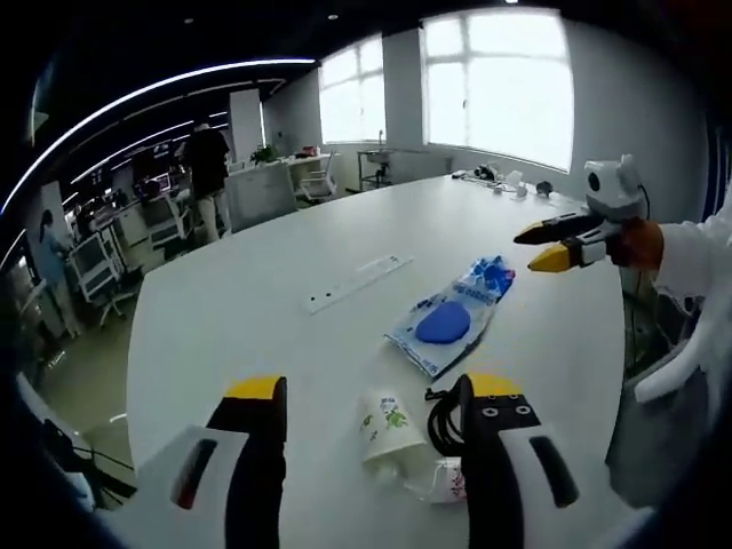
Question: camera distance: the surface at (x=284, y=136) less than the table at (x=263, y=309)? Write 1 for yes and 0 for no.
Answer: 0

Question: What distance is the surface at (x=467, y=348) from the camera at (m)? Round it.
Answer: 0.34 m

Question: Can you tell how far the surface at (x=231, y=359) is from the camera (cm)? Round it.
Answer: 35 cm

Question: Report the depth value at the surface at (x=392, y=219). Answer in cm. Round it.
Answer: 84 cm

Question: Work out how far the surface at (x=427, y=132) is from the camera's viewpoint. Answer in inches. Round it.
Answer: 99 in

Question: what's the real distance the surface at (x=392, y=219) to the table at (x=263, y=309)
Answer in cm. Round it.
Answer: 55 cm

